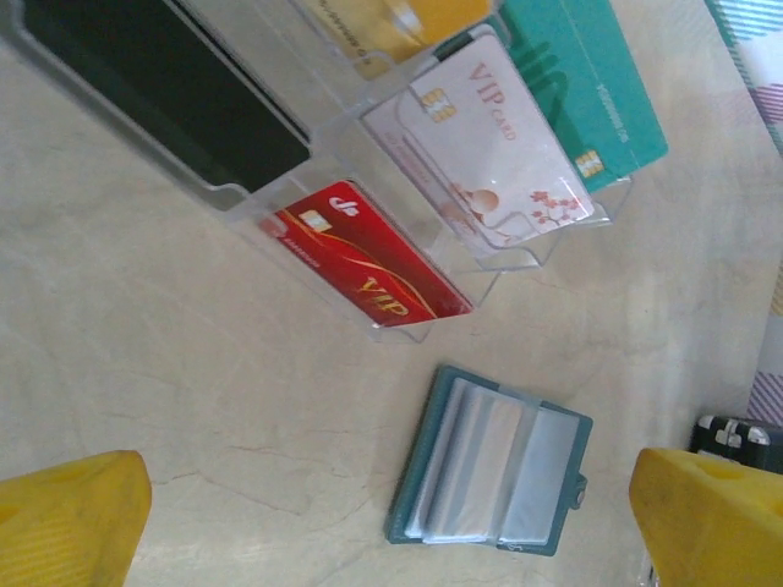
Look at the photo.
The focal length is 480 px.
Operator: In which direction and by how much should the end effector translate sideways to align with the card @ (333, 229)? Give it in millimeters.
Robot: left 21
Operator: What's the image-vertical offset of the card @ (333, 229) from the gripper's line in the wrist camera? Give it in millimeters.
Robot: up 12
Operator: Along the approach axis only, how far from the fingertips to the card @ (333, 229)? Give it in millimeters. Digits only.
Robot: 115
